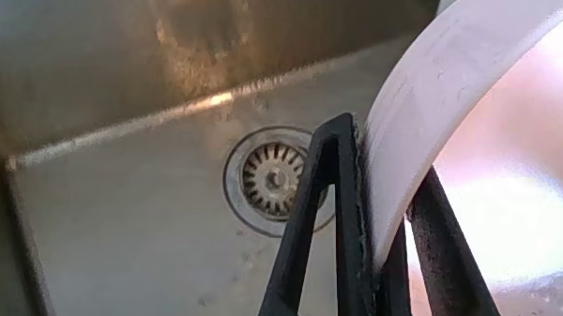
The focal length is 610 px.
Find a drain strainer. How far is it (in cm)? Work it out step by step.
Pixel: (265, 163)
Edge pixels: (249, 226), (275, 126)
Span in the image = sqrt((275 - 249)^2 + (226 - 126)^2) = 103 px
Actual span: about 10.6 cm
Distance = focal length * actual span / span in the image = 610 * 10.6 / 103 = 62.8 cm
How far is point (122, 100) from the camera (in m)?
0.552
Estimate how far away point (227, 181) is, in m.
0.586
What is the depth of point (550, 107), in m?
0.159
